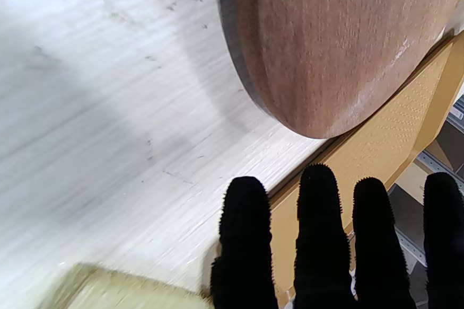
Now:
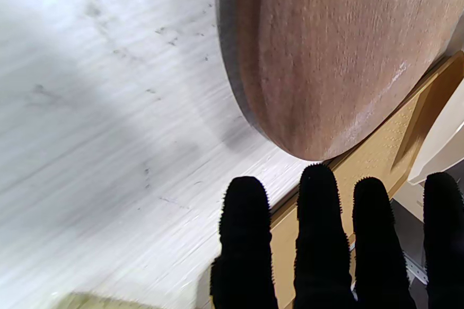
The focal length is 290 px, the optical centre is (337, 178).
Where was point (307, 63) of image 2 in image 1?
[308, 33]
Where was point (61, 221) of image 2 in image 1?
[66, 190]
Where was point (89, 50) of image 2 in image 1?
[88, 12]
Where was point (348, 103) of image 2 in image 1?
[350, 79]
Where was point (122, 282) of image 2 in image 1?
[128, 255]
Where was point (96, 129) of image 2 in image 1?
[97, 95]
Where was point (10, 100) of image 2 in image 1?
[10, 62]
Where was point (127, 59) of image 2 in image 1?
[126, 23]
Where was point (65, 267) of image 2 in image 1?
[71, 237]
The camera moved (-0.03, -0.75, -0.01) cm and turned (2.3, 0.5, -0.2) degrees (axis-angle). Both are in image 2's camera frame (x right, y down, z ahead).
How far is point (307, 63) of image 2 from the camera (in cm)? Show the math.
Same point in image 1: (308, 33)
Lens distortion: small
With the camera's turn undone = (308, 33) rotated by (-2.3, -0.5, 0.2) degrees = (306, 47)
Parallax in y = 47 - 63 = -16 px
Pixels from centre = 47 - 178 = -131 px
Depth = (focal length * move down - pixels from centre * move ahead) / parallax = (290 * (-0.75) - (-131) * (-0.01)) / (-16) = (-217.5 - 1.31) / (-16) = -218.81 / (-16) = 13.7 cm
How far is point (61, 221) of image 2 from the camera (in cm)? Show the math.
Same point in image 1: (66, 190)
Lens distortion: small
With the camera's turn undone = (66, 190) rotated by (-2.3, -0.5, 0.2) degrees = (60, 201)
Parallax in y = 201 - 221 = -20 px
Pixels from centre = 201 - 178 = 23 px
Depth = (focal length * move down - pixels from centre * move ahead) / parallax = (290 * (-0.75) - 23 * (-0.01)) / (-20) = (-217.5 - (-0.23)) / (-20) = -217.27 / (-20) = 10.9 cm
